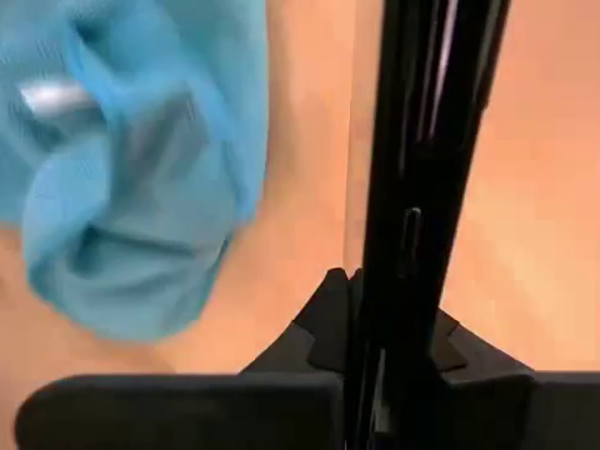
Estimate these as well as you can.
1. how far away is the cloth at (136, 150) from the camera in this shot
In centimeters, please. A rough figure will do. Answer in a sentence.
The camera is 18 cm from the cloth at (136, 150).
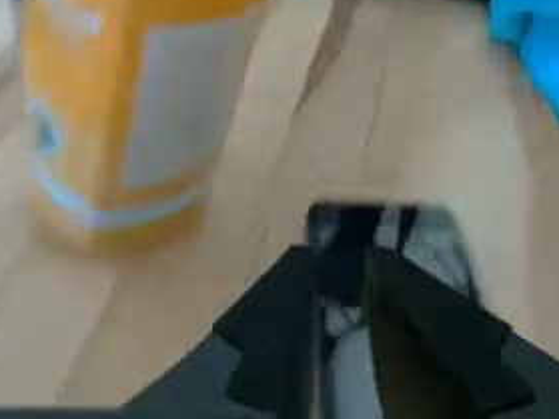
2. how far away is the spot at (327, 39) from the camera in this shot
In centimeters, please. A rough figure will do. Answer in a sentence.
The camera is 45 cm from the spot at (327, 39).
